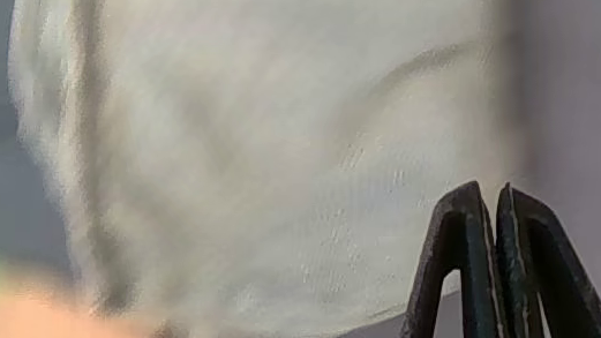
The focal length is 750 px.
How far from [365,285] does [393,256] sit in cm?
2.4

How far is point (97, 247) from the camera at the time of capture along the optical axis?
1.467 feet

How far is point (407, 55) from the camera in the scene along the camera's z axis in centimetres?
38.9

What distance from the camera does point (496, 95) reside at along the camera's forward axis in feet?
1.219

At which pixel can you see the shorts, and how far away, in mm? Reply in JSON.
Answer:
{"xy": [260, 68], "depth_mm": 418}

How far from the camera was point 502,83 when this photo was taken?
1.216 ft

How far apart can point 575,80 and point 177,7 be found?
0.721ft

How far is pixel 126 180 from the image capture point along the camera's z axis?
43.5 cm

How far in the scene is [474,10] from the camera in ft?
1.241

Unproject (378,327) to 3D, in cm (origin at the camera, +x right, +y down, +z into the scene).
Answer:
(4.3, 8.7, 40.3)

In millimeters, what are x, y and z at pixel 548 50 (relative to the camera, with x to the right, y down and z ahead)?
(124, -60, 363)

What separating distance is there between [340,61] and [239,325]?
0.160 m

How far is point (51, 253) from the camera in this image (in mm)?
506

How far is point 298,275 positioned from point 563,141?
16.1 centimetres

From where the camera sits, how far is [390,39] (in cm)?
39.3
